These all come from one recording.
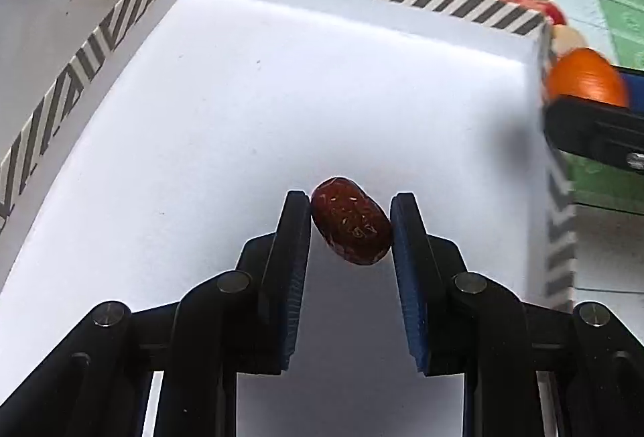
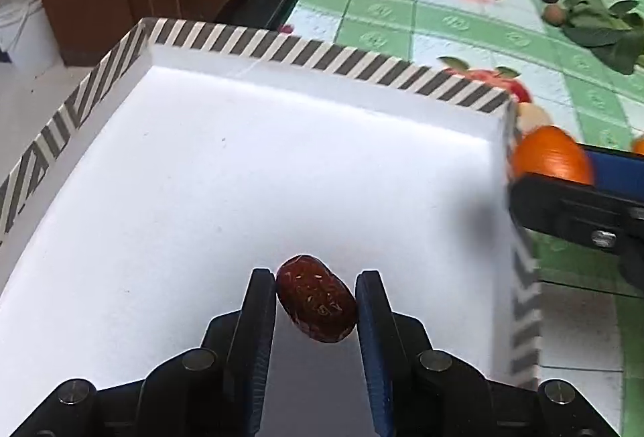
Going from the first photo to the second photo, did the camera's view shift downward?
No
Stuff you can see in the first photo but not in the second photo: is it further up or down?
Down
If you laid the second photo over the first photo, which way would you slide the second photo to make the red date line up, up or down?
Up
